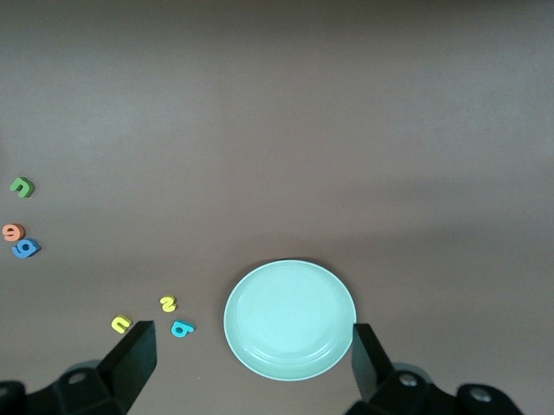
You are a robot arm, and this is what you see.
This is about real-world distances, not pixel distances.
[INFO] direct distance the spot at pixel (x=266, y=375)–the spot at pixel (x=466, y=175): 42.4 centimeters
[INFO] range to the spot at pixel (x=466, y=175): 48.3 centimeters
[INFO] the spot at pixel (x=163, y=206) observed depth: 49.1 centimeters
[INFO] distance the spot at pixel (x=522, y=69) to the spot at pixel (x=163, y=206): 54.0 centimeters
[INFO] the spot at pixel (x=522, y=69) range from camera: 45.6 centimeters
